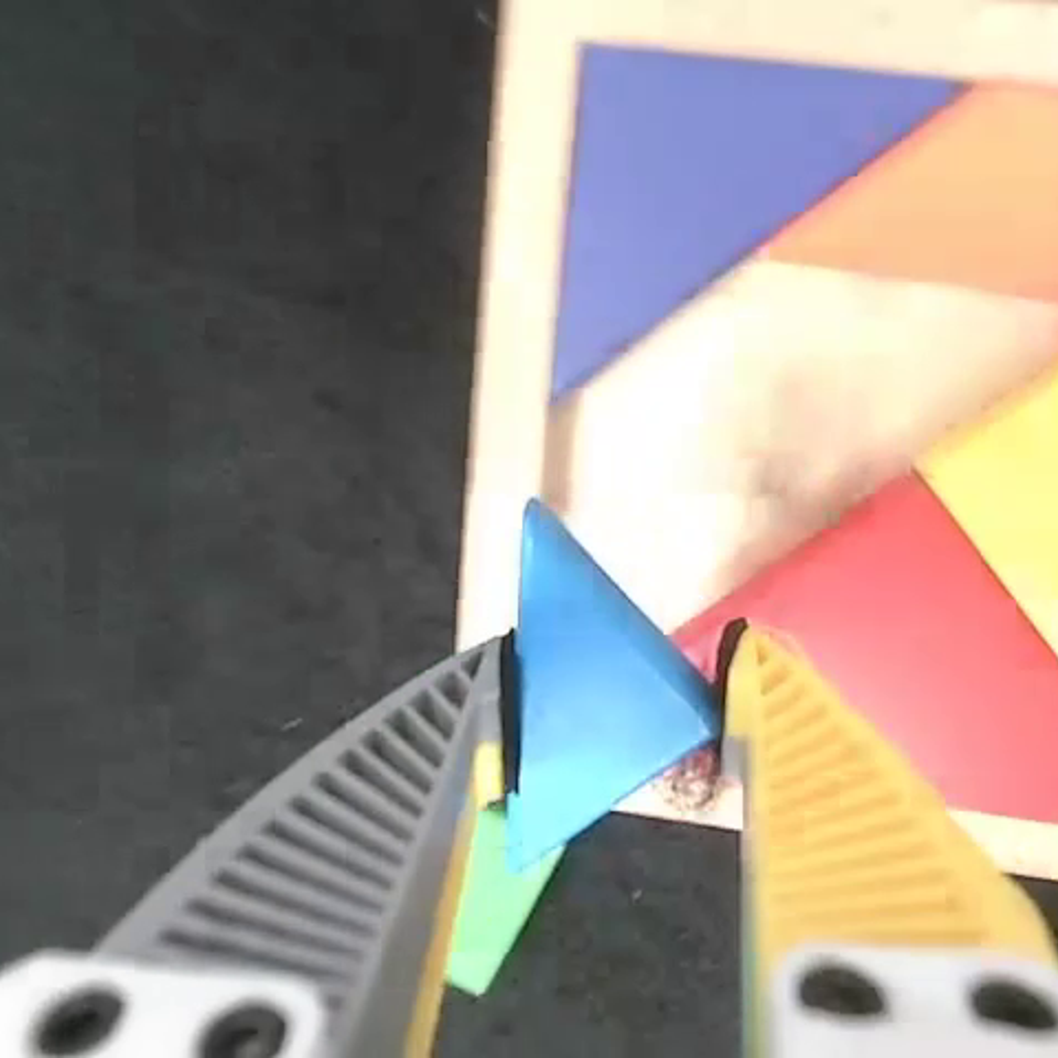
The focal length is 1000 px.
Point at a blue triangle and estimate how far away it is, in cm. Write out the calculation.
Location: (704, 153)
Endpoints: (609, 47), (759, 244)
Size in the image = √((759 − 609)² + (244 − 47)²) = 248 px
Physical size ≈ 3.1 cm
Depth = focal length × physical size / size in the image = 1000 × 3.1 / 248 = 12.5 cm
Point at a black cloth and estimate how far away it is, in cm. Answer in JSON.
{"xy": [184, 221], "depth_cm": 14.6}
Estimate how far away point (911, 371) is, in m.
0.136
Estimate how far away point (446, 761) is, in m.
0.104
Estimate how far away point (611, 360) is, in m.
0.140
